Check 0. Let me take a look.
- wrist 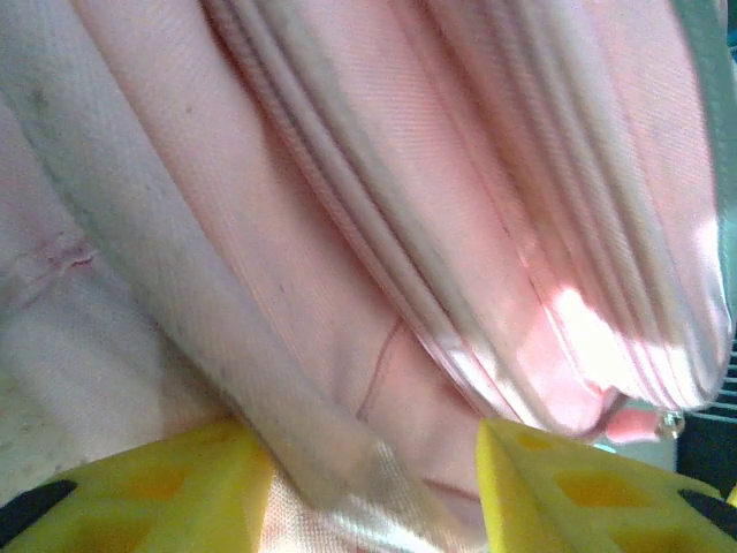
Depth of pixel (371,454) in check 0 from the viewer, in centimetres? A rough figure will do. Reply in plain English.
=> Depth: 9 centimetres.
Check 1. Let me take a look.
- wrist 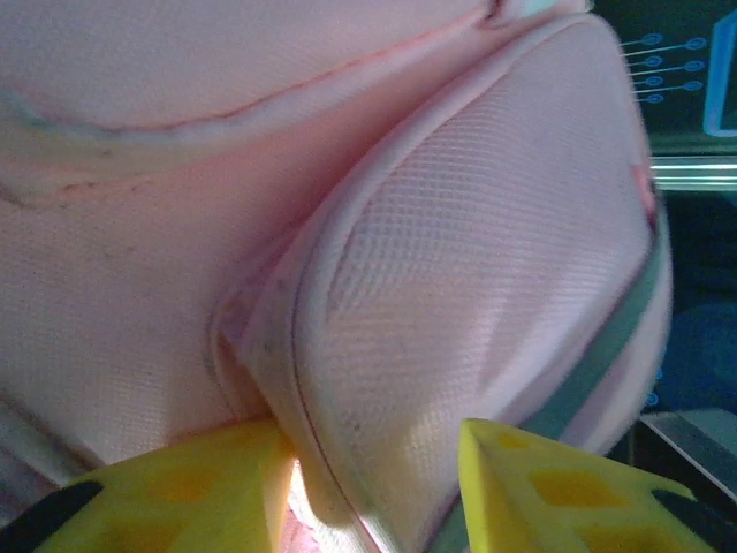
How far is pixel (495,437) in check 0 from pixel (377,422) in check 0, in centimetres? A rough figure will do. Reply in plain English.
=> 3 centimetres or so.
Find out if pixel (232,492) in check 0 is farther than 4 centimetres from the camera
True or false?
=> true
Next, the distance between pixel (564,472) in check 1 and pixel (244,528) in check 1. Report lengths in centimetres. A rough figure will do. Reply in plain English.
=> My estimate is 5 centimetres.
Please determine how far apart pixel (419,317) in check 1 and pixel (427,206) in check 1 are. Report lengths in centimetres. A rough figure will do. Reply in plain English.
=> The distance is about 2 centimetres.
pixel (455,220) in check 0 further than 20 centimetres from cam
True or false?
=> false
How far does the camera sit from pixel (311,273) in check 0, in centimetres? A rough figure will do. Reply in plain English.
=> 9 centimetres or so.
